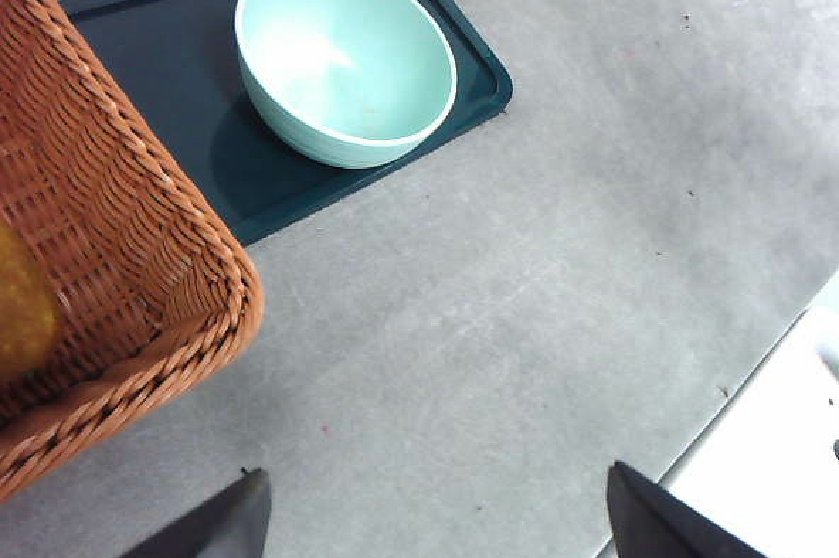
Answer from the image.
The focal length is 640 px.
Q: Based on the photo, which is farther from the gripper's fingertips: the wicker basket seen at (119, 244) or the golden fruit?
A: The wicker basket
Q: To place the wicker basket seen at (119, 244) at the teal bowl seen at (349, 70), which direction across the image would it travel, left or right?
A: Right
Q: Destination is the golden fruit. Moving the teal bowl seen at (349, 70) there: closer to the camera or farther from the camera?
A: Closer
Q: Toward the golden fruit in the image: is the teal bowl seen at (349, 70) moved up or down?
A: Down
